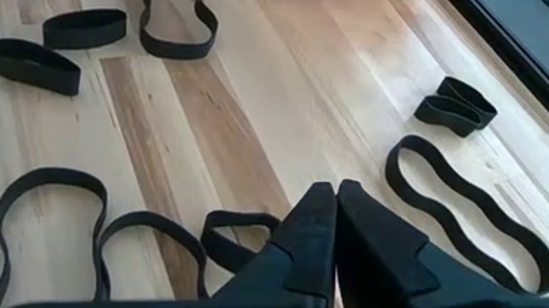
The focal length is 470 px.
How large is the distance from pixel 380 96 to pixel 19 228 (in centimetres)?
28.2

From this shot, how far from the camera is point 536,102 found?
0.462m

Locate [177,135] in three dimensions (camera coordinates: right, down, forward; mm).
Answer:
(-64, -13, 313)

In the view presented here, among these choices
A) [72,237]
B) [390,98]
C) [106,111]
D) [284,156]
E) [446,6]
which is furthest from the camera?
[446,6]

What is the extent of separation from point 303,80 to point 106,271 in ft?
0.689

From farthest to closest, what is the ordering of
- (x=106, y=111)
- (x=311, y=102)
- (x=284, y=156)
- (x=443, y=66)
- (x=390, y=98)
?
(x=443, y=66) > (x=390, y=98) > (x=311, y=102) > (x=284, y=156) > (x=106, y=111)

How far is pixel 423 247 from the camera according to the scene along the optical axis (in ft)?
0.237

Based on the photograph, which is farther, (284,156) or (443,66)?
(443,66)

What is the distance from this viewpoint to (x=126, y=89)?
0.323 m

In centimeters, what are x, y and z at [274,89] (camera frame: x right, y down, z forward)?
(0.1, -5.1, 36.5)

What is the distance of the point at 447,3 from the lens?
1.743 ft

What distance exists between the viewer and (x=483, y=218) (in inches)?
13.78

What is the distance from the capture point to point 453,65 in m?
0.457

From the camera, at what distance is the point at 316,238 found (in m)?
0.076

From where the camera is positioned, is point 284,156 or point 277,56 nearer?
point 284,156

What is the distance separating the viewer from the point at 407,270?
0.066m

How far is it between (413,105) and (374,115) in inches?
1.84

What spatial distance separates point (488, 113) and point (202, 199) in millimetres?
259

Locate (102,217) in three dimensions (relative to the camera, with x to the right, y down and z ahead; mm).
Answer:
(-94, 34, 262)

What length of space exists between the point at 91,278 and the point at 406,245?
0.213m

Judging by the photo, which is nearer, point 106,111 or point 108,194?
point 108,194

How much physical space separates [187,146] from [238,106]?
2.14 inches

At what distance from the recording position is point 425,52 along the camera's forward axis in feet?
1.497
